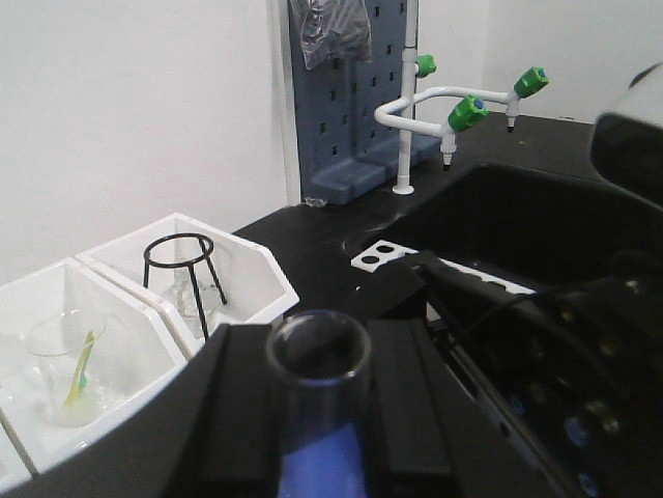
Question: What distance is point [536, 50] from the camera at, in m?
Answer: About 1.446 metres.

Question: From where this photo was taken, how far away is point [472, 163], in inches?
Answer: About 45.6 inches.

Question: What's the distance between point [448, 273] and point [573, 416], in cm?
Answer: About 8.3 centimetres.

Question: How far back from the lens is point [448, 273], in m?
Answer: About 0.246 metres.

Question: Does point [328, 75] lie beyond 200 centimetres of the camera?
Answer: Nope.

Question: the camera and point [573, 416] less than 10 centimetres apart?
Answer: Nope.

